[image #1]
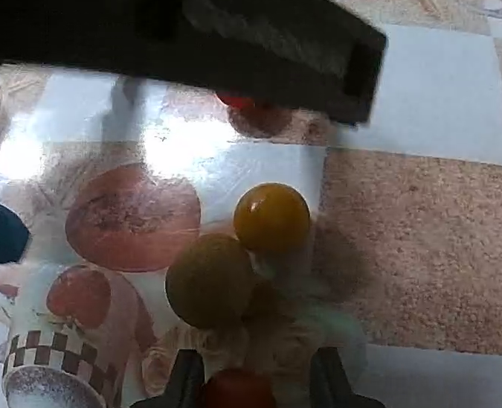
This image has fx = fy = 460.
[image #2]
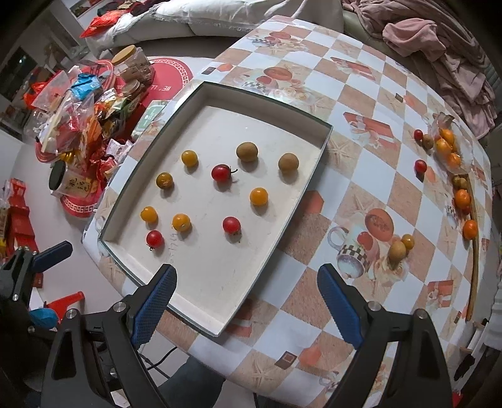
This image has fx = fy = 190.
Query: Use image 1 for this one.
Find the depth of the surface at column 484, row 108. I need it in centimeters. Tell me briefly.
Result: 15.0 cm, roughly.
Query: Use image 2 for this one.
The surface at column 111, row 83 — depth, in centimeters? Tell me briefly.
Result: Around 52.8 cm.
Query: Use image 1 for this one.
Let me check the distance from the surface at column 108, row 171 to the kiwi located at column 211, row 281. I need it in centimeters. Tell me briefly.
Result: Roughly 7.3 cm.
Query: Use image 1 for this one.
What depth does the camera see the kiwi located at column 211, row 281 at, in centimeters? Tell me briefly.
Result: The camera is 12.0 cm from the kiwi located at column 211, row 281.
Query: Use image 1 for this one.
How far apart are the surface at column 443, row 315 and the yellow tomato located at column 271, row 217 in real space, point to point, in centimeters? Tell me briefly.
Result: Around 5.8 cm.
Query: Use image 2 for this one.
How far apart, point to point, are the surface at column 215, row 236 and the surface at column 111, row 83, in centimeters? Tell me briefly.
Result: approx 85.3 cm
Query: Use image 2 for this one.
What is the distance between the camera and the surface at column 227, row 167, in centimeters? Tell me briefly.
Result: It's 22.8 cm away.
